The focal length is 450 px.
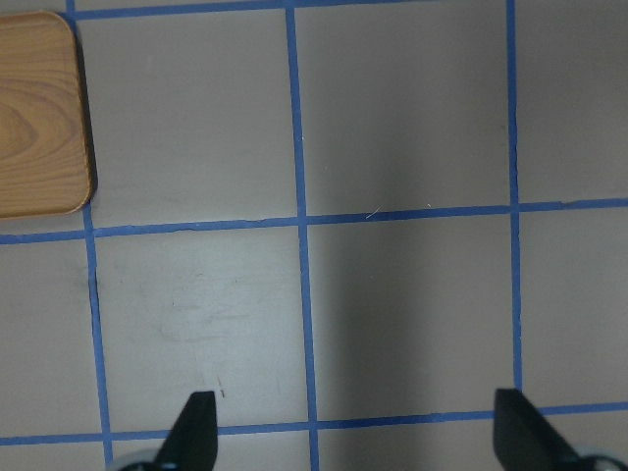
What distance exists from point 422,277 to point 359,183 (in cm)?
12.9

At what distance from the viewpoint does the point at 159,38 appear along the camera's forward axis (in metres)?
0.498

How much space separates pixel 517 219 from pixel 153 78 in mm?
436

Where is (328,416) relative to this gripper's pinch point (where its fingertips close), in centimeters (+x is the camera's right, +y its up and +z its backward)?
(0.0, -15.3, -36.6)

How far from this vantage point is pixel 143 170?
0.507m

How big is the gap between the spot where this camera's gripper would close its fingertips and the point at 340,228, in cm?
35.9

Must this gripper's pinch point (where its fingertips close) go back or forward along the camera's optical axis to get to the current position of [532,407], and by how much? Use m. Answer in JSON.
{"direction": "back", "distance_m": 0.029}

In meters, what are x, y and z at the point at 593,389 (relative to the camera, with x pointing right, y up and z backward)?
(0.320, -0.180, -0.527)

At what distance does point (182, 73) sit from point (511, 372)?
0.505 meters

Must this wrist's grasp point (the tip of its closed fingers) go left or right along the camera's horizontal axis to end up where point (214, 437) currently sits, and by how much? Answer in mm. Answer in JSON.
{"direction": "left", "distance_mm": 45}

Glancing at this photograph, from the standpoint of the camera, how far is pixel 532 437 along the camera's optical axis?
119mm

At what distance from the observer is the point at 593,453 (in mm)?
532

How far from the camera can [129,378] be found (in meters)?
0.523

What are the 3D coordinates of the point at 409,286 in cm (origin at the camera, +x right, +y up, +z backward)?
(10.4, -5.9, -51.7)

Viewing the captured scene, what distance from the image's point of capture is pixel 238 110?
0.504m

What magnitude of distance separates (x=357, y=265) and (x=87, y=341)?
0.321 meters

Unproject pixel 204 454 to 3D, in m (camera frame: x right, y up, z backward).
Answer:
(-0.033, -0.064, -0.132)

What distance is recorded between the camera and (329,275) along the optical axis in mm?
516

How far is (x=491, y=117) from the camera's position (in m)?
0.505

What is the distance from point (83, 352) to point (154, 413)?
107mm

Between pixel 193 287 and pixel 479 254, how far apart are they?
12.86 inches

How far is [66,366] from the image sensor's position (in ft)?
1.711
